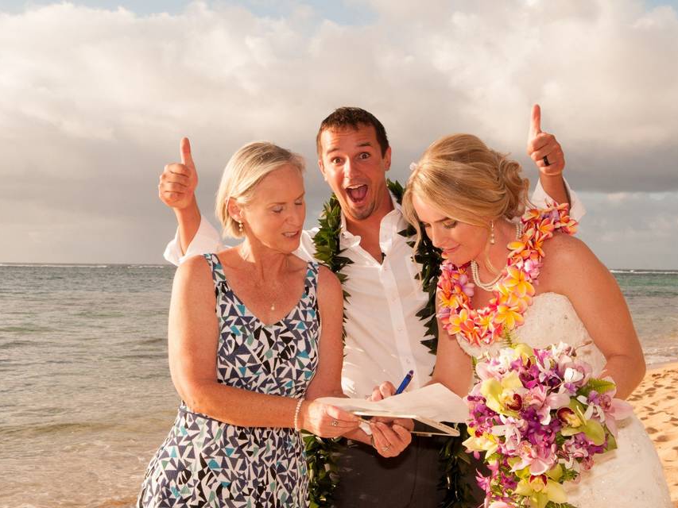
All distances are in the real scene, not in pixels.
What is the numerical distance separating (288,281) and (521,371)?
1175 millimetres

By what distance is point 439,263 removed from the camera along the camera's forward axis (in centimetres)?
394

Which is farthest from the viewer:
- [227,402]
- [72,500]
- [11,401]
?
[11,401]

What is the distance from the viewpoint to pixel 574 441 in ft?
7.11

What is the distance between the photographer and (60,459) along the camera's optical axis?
7.97 m

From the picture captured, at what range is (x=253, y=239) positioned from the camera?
2.96 meters

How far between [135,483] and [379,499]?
14.0 ft

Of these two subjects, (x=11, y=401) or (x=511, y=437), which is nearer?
(x=511, y=437)

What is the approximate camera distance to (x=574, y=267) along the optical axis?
2.96 m

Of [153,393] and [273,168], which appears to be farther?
[153,393]

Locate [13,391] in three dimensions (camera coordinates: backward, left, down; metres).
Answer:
(-11.38, 5.51, 2.34)

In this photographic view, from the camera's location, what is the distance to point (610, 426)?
223 centimetres

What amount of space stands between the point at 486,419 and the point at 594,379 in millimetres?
393

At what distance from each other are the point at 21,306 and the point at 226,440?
2596 cm

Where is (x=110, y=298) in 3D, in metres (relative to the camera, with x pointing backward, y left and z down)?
(-29.97, 10.22, 1.98)

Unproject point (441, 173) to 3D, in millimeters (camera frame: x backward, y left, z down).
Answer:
(-3030, -470, -369)

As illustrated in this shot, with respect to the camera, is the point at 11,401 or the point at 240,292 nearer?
the point at 240,292

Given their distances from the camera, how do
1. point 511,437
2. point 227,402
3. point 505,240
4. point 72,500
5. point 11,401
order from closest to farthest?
1. point 511,437
2. point 227,402
3. point 505,240
4. point 72,500
5. point 11,401

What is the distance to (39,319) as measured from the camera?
21251 millimetres

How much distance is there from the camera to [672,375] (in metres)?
12.3

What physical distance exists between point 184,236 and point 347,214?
1074 mm

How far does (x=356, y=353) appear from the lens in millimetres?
3940

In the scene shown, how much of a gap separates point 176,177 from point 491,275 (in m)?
1.64
